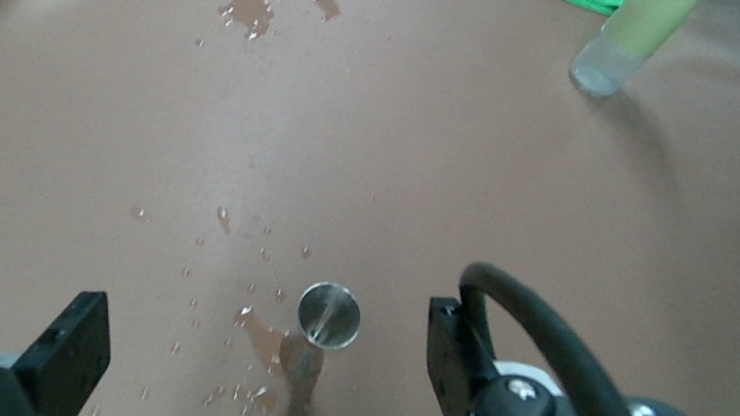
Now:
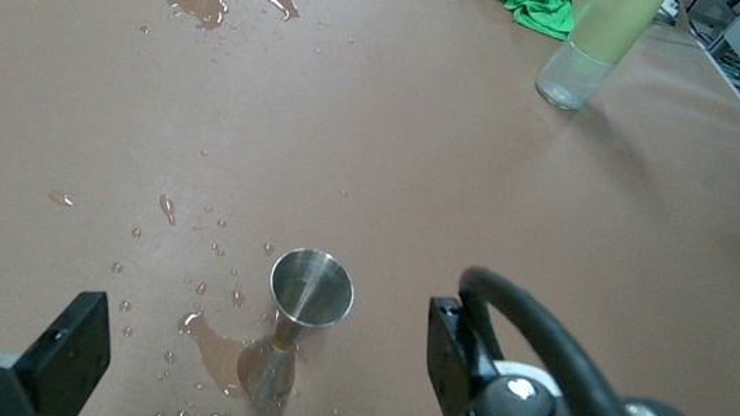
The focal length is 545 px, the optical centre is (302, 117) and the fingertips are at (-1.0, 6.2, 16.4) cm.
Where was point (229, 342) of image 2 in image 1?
[273, 332]
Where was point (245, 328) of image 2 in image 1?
[286, 321]
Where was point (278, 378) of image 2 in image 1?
[310, 363]
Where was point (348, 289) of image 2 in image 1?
[357, 315]
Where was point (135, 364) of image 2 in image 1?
[202, 350]
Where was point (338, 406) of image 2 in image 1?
[361, 385]
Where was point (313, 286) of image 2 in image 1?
[332, 308]
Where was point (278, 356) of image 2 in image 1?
[307, 350]
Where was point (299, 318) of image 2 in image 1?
[317, 338]
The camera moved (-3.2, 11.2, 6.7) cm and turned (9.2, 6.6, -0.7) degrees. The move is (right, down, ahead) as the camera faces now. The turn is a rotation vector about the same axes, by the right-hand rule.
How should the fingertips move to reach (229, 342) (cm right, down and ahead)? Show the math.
Match in image 1: (273, 332)
Lens distortion: small
Without the rotation = (273, 332) rotated by (-9.2, -6.6, 0.7) degrees = (201, 444)
Shift in y = 444 - 342 = 102 px
Pixels from centre = 444 - 117 = 327 px
Depth = (focal length × move down - pixels from centre × move ahead) / shift = (545 × 11.2 - 327 × 6.7) / 102 = (6104 - 2190.9) / 102 = 3913.1 / 102 = 38.4 cm
Right of the camera = (x - centre x) × depth / focal length = (229 - 302) × 38.4 / 545 = -5.1 cm
Down from the camera = (y - centre y) × depth / focal length = (342 - 117) × 38.4 / 545 = 15.9 cm
Offset = (right, down, depth) - fingertips = (-5.1, 15.9, 38.4) - (-1.0, 6.2, 16.4) = (-4.1, 9.7, 22.0) cm
Would closing now pinch that exact spot? no
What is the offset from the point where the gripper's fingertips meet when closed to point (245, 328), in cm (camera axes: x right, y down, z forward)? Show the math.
Match in image 1: (286, 321)
Lens distortion: small
Without the rotation = (286, 321) rotated by (-9.2, -6.6, 0.7) degrees = (215, 431)
Shift in y = 431 - 328 = 103 px
Pixels from centre = 431 - 117 = 314 px
Depth = (focal length × move down - pixels from centre × move ahead) / shift = (545 × 11.2 - 314 × 6.7) / 103 = (6104 - 2103.8) / 103 = 4000.2 / 103 = 38.8 cm
Right of the camera = (x - centre x) × depth / focal length = (245 - 302) × 38.8 / 545 = -4.1 cm
Down from the camera = (y - centre y) × depth / focal length = (328 - 117) × 38.8 / 545 = 15.0 cm
Offset = (right, down, depth) - fingertips = (-4.1, 15.0, 38.8) - (-1.0, 6.2, 16.4) = (-3.1, 8.8, 22.4) cm
Would closing now pinch that exact spot? no
